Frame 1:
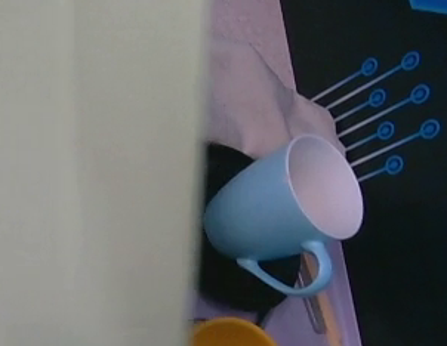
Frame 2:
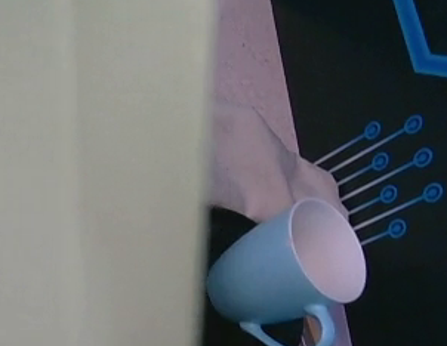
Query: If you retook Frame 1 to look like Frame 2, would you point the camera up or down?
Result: up
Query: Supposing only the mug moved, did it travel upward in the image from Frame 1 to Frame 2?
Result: no
